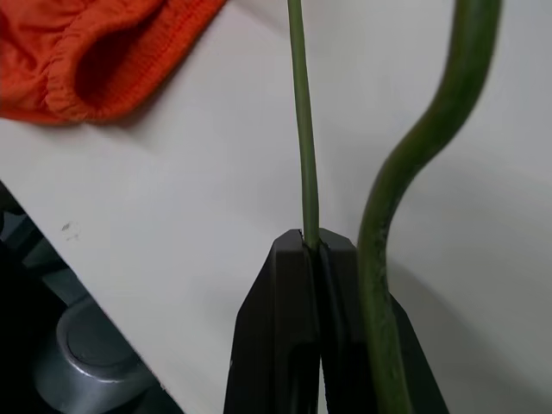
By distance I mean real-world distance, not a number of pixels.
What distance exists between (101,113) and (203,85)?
0.043 meters

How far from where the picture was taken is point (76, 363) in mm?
261

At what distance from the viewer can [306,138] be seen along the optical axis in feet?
0.298

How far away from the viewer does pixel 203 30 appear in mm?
144

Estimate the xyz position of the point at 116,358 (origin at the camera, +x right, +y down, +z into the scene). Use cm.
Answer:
(-12.5, 12.2, 27.1)

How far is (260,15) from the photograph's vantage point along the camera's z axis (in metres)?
0.137

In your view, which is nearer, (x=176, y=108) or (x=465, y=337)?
(x=465, y=337)

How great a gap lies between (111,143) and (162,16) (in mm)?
58

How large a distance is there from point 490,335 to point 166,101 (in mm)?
146

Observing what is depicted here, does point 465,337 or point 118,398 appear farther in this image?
point 118,398

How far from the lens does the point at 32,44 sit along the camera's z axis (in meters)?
0.149

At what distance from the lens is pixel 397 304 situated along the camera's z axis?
0.218ft

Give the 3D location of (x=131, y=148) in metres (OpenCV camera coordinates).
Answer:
(-0.061, -0.026, 0.149)

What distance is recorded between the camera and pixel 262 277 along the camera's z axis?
0.241 ft

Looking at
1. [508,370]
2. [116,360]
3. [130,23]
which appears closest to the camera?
[508,370]

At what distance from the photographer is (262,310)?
6.6 centimetres

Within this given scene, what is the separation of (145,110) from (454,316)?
5.61 inches

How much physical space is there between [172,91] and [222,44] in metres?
0.029

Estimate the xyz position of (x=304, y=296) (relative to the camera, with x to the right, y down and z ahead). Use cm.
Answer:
(0.6, 1.7, 6.4)

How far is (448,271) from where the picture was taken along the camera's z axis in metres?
0.104

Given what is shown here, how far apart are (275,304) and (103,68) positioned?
0.132 m

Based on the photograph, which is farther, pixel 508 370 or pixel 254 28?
pixel 254 28

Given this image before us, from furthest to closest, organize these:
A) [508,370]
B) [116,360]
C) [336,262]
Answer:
[116,360] > [508,370] > [336,262]
